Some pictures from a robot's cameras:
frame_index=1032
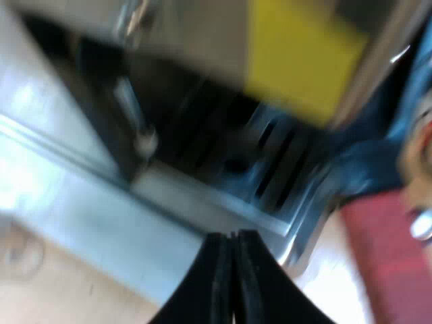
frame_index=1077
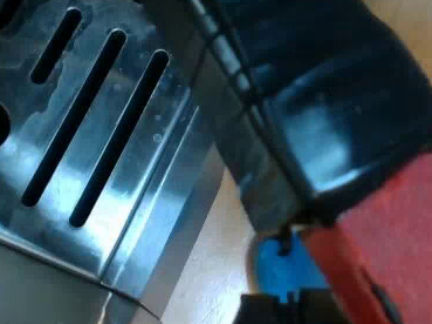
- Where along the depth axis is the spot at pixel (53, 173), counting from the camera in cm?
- Maybe 22.4 cm.
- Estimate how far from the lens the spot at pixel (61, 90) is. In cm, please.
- 23.2 cm from the camera.
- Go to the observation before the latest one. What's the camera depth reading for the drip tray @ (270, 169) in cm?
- Somewhere near 27.9 cm.
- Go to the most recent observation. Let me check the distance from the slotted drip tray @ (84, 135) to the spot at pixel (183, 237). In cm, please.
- Somewhere around 5.1 cm.
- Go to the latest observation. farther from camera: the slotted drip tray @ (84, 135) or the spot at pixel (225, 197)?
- My answer is the spot at pixel (225, 197).
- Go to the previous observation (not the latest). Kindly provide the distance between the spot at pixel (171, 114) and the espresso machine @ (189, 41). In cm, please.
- Roughly 17.4 cm in a straight line.
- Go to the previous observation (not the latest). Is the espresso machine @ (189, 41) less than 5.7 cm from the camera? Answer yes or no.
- no
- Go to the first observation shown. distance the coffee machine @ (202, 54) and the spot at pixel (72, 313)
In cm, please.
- It comes to 24.2 cm.
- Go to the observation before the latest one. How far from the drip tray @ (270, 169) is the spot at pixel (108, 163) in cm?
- Around 11.1 cm.
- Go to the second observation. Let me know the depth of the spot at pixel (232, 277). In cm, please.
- Somewhere near 28.0 cm.
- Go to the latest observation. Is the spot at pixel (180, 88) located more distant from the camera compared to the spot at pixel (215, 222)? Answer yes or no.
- no
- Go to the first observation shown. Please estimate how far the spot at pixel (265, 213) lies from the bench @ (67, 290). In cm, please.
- Close to 15.4 cm.
